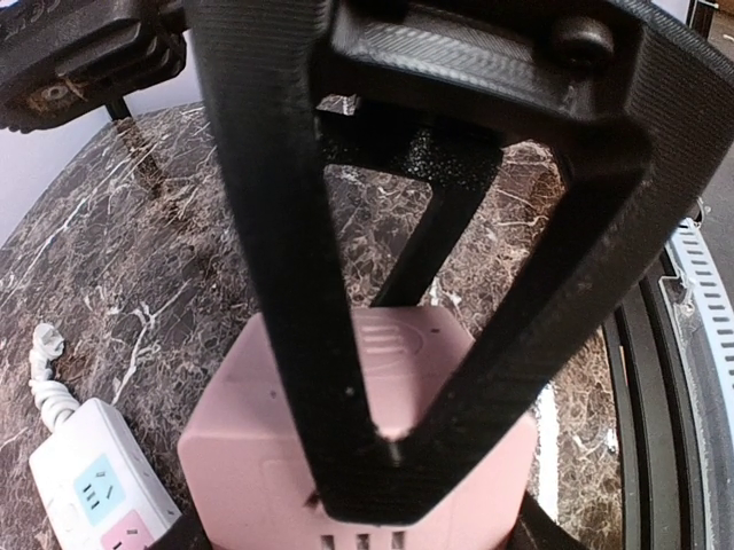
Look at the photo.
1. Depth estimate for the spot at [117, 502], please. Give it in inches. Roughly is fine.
6 inches
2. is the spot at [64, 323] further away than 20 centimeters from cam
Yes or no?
Yes
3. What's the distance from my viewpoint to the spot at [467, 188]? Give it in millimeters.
110 millimeters
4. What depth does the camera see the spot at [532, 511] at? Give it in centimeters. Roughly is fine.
6 centimeters
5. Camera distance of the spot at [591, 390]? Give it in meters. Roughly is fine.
0.20 meters
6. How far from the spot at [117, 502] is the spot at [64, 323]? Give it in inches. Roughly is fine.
8 inches
